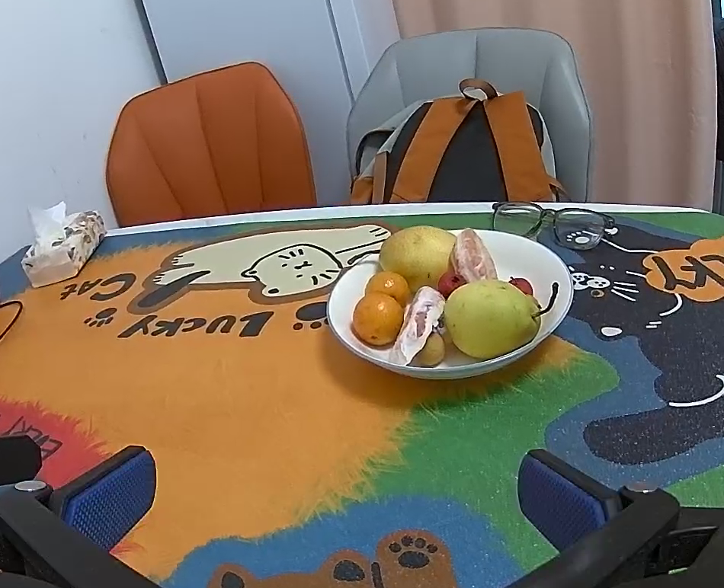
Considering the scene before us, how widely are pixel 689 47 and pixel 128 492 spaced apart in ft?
5.730

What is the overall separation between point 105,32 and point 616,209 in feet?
3.940

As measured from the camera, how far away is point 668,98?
143.6 cm

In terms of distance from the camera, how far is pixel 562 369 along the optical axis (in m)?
0.417

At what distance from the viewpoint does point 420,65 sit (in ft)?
3.372

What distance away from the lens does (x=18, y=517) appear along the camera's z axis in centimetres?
7.1

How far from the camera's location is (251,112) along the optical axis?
124.1 cm

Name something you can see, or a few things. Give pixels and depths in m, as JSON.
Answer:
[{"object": "white bowl", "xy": [554, 270], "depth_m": 0.468}]

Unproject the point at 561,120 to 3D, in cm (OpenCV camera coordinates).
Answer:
(33.0, -28.7, 86.9)

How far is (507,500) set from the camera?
0.330 m

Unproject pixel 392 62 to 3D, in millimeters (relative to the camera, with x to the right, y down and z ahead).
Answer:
(63, -450, 1044)

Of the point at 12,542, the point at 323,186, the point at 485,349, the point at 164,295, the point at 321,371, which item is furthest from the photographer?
the point at 323,186

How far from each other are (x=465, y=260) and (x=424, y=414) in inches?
5.46

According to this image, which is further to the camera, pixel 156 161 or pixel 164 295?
pixel 156 161

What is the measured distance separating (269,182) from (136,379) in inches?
33.09

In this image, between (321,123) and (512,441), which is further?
(321,123)

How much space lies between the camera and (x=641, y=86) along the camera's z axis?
144.5cm

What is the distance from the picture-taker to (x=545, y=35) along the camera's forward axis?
900 millimetres
